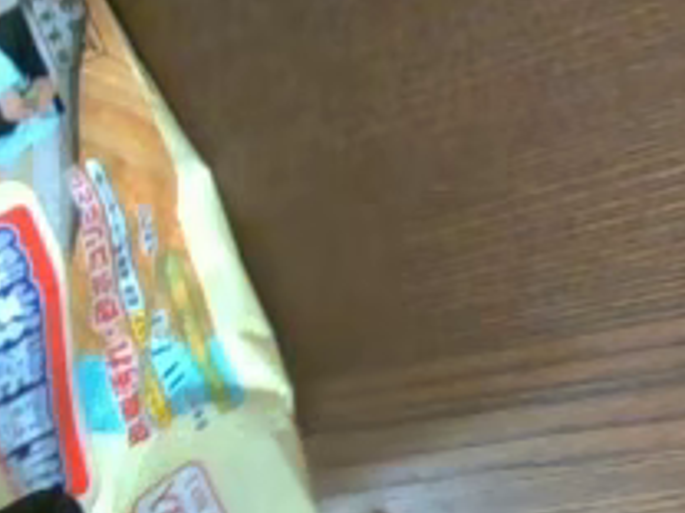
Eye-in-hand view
- distance from the bag at (57,363) to pixel (222,133): 7.8 cm
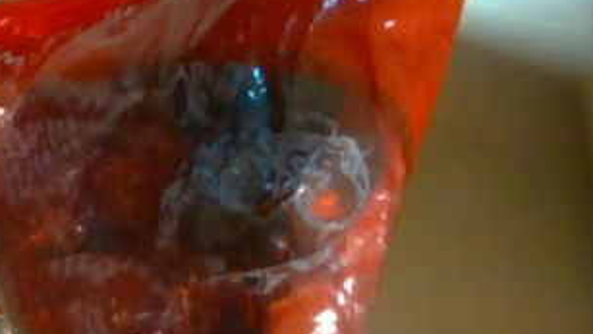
- distance from pixel (547,333) to pixel (574,134): 32.4 cm
